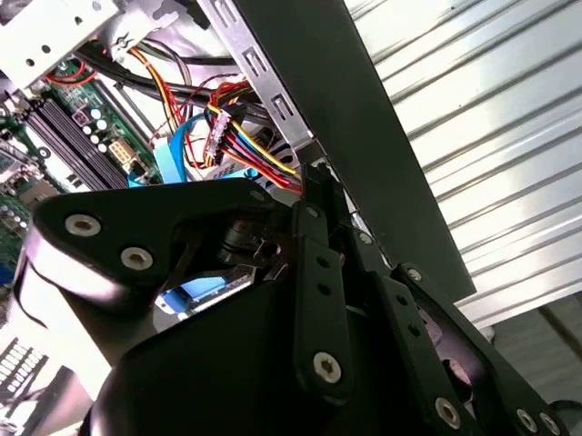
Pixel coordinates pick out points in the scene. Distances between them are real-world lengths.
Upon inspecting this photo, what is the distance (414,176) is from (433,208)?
2.2cm

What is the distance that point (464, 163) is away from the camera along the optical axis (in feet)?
1.170

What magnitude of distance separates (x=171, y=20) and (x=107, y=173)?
156 mm

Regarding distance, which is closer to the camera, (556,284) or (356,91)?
(356,91)

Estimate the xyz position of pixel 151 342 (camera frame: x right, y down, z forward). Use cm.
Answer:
(-2.4, 2.2, 6.2)

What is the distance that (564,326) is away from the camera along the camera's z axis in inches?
45.96

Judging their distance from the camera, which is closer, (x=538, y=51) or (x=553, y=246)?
(x=538, y=51)

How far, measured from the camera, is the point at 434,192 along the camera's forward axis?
0.372 metres

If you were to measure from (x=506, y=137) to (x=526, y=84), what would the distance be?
1.92 inches

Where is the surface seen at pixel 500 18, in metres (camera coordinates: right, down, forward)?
(0.172, -0.162, 0.291)

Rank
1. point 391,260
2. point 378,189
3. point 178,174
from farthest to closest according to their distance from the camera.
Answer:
point 391,260 → point 378,189 → point 178,174

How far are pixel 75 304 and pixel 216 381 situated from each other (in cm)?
3.1

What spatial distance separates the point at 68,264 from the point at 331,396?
52 millimetres

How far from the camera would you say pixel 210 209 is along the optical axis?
0.317 ft

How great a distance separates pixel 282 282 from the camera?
92mm

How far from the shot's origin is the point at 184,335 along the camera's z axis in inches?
2.59

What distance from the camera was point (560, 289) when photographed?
0.435 metres

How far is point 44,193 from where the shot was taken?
0.342 m

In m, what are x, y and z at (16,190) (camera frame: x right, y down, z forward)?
(-0.261, -0.025, 0.340)

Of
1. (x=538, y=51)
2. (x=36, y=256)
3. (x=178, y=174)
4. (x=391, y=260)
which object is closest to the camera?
(x=36, y=256)

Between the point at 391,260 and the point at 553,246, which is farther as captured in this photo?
the point at 553,246

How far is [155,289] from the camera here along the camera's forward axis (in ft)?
0.230
